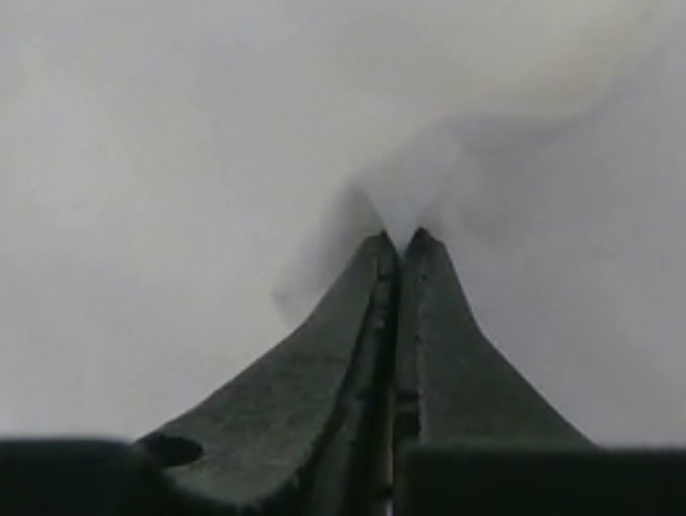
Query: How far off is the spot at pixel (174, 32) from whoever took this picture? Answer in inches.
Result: It's about 6.3 in away.
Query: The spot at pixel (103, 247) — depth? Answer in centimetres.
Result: That's 17.0 cm.
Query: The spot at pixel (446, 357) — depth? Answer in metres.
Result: Somewhere near 0.100 m.
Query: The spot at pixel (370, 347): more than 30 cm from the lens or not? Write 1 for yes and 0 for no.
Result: 0
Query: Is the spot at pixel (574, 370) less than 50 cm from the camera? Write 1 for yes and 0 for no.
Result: 1
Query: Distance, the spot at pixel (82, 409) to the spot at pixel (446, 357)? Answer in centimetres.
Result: Looks like 9.7 cm.
